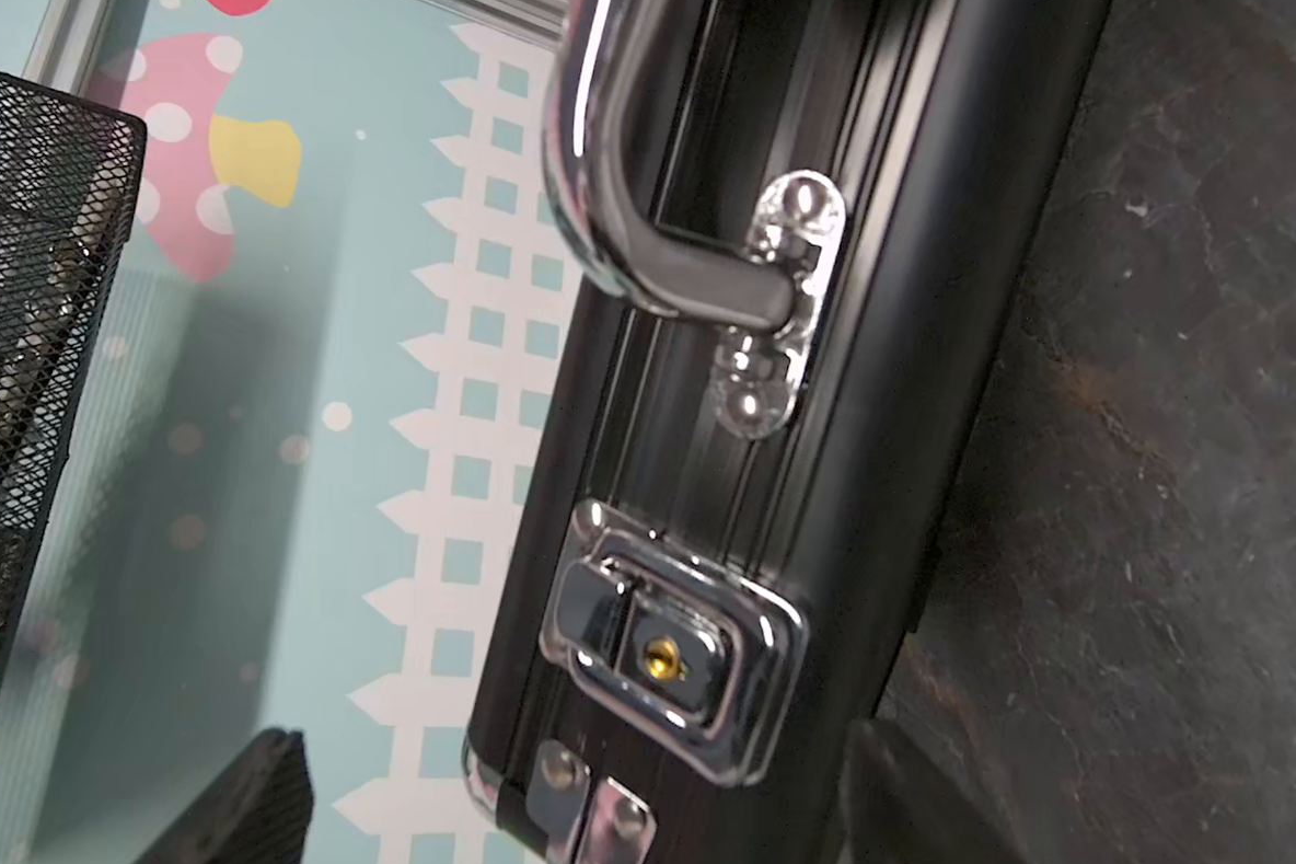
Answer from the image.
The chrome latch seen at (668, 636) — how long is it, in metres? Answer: 0.040 m
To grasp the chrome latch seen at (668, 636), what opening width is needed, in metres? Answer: 0.027 m
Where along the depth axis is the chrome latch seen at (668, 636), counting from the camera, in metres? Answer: 0.110 m
